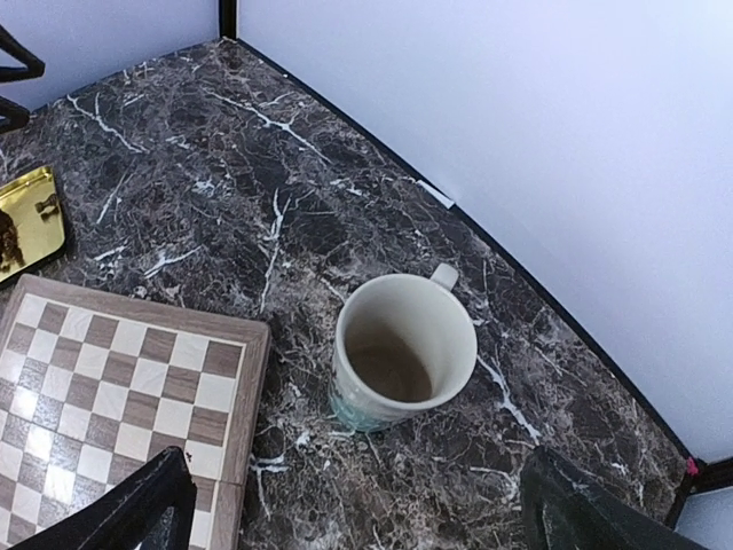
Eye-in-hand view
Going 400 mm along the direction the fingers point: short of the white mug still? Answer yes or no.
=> no
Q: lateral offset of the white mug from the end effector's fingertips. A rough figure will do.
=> right: 37 mm
